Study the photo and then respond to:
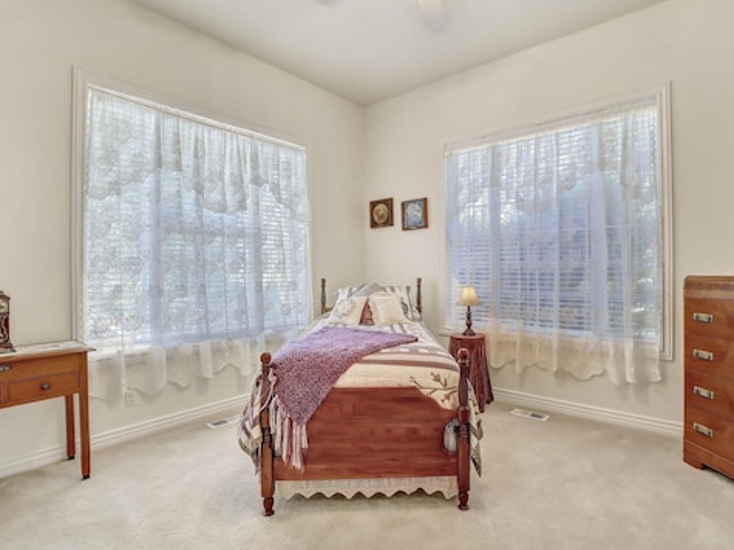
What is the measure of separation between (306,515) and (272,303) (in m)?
2.03

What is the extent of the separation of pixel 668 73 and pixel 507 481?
2.90 metres

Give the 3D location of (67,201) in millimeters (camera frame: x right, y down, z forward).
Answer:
(-1853, -461, 2654)

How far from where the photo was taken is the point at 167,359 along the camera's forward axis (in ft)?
10.1

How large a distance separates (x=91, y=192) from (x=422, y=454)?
102 inches

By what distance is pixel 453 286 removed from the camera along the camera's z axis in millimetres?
3787

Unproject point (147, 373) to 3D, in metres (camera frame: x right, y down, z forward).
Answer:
(-1.53, 0.69, 2.97)

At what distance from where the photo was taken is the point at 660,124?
258 cm

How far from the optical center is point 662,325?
263 centimetres

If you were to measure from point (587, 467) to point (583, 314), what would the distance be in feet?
3.84

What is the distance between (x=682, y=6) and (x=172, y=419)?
15.3 feet

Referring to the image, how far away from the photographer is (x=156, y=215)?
294 centimetres

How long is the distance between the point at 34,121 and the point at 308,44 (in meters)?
1.95

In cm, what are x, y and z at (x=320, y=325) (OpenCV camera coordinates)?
(-36, 41, 334)

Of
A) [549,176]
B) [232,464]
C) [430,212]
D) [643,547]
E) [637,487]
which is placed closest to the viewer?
[643,547]

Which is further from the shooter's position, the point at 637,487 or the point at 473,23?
the point at 473,23

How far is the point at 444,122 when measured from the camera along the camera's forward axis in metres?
3.81

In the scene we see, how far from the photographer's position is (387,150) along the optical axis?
4330 millimetres

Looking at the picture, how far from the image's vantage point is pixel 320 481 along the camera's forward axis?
199 cm

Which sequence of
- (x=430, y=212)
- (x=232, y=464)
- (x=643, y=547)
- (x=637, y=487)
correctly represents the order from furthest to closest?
(x=430, y=212)
(x=232, y=464)
(x=637, y=487)
(x=643, y=547)

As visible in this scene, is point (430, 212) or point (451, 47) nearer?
point (451, 47)

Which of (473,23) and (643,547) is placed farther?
(473,23)

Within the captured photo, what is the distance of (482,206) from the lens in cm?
353
